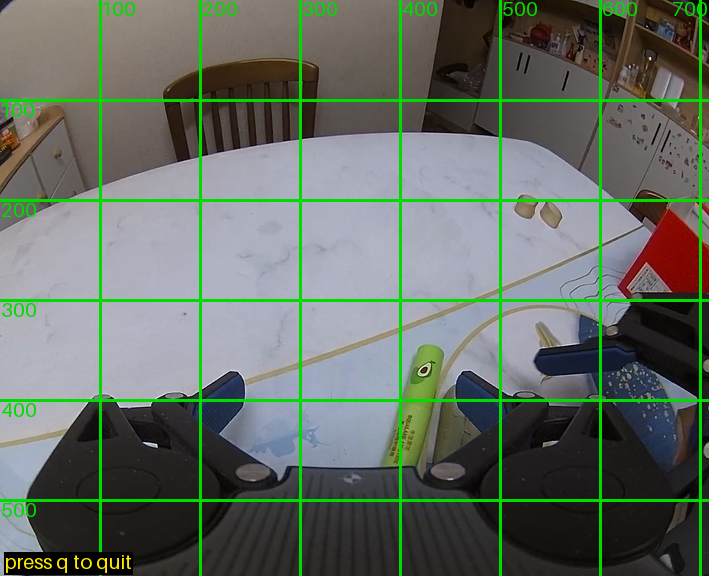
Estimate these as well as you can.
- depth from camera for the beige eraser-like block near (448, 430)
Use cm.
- 15.7cm
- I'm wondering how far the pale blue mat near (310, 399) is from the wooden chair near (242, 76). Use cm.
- 92.7cm
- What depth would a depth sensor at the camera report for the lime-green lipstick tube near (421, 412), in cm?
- 16.2cm
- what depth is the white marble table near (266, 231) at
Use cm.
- 27.1cm
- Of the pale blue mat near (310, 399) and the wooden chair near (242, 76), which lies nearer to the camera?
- the pale blue mat
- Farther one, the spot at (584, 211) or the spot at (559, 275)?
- the spot at (584, 211)
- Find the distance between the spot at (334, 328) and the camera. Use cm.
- 21.3cm
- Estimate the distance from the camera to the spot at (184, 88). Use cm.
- 67.0cm
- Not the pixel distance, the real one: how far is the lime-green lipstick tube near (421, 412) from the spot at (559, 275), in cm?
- 20.9cm
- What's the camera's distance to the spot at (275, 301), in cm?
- 22.3cm
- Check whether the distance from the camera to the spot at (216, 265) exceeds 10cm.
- yes
